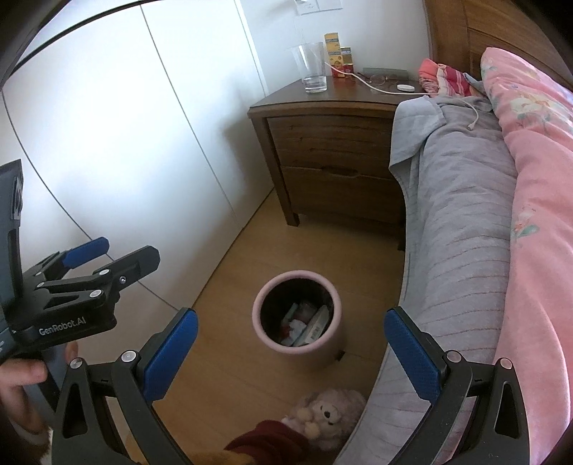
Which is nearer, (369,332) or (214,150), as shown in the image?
(369,332)

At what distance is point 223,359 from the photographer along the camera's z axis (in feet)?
1.921

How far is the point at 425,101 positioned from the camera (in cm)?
30.7

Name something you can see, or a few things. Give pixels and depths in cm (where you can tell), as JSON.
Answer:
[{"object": "wooden nightstand", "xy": [330, 154], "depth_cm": 51.9}, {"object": "plush toy", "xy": [326, 415], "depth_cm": 37.1}, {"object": "tiny dark scrap", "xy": [340, 355], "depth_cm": 53.6}, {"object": "clear glass", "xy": [313, 68]}, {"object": "pink round trash bin", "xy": [296, 313], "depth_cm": 52.5}]

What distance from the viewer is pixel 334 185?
0.602m

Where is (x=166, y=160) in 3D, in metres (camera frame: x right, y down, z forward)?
(-0.342, -0.238, 0.510)

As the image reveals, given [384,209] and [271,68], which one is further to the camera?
[271,68]

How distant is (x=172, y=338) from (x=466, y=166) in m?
0.353

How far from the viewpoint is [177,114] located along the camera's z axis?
1.587 ft

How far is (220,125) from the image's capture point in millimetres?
644

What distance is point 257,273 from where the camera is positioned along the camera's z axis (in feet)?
2.465

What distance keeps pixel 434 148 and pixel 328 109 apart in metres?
0.241

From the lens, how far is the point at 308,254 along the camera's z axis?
75.9 cm

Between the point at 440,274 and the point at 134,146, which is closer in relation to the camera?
the point at 440,274

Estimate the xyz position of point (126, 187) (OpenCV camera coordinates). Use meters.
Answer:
(-0.405, -0.145, 0.426)

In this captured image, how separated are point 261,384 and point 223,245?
0.523 m

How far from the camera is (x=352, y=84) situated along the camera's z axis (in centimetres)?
46.8
